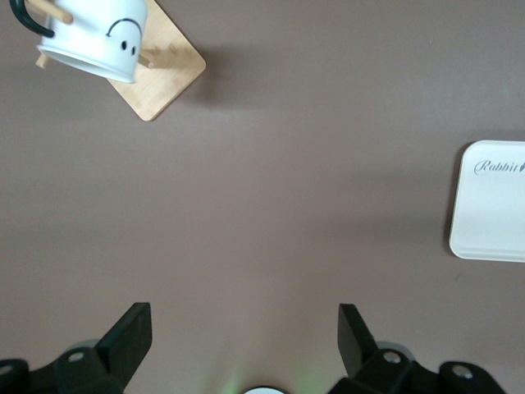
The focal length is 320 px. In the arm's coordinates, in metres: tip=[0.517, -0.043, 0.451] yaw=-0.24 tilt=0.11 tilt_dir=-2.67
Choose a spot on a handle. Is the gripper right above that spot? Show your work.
Handle: at (29, 24)
Where the gripper would land: (279, 195)
Gap right in the picture ≈ -0.218 m
Gap up in the picture ≈ 0.206 m
Picture right, in the arm's axes = (cos(yaw), sin(yaw)) = (cos(-0.24), sin(-0.24)) = (0.971, -0.238)
Picture up, in the arm's axes = (-sin(yaw), cos(yaw)) = (0.238, 0.971)
Move = gap right × picture right + gap up × picture up = -0.218 × (0.971, -0.238) + 0.206 × (0.238, 0.971) = (-0.163, 0.252) m
Target = tip + move = (0.517, -0.043) + (-0.163, 0.252) = (0.354, 0.209) m
Distance to move = √((-0.163)² + 0.252²) = 0.300 m
Lined up (within 0.02 m)? 0.300 ≥ 0.02, so no
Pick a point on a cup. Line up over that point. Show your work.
Cup: at (99, 44)
Where the gripper would land: (279, 195)
Gap right in the picture ≈ -0.164 m
Gap up in the picture ≈ 0.192 m
Picture right, in the arm's axes = (cos(yaw), sin(yaw)) = (cos(-0.24), sin(-0.24)) = (0.971, -0.238)
Picture up, in the arm's axes = (-sin(yaw), cos(yaw)) = (0.238, 0.971)
Move = gap right × picture right + gap up × picture up = -0.164 × (0.971, -0.238) + 0.192 × (0.238, 0.971) = (-0.114, 0.225) m
Target = tip + move = (0.517, -0.043) + (-0.114, 0.225) = (0.403, 0.182) m
Distance to move = √((-0.114)² + 0.225²) = 0.252 m
Already lined up (within 0.02 m)? 0.252 ≥ 0.02, so no
